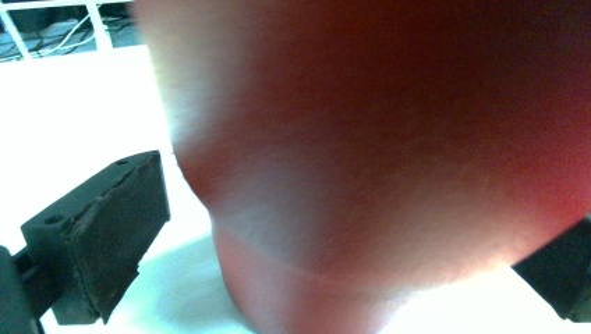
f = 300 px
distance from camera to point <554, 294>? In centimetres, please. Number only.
6.7
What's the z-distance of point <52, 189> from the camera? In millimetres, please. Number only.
151
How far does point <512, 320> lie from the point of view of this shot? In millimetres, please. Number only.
118
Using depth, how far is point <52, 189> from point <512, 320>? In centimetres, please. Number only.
21.6
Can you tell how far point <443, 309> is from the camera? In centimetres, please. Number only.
11.6
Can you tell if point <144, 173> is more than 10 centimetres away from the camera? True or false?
false
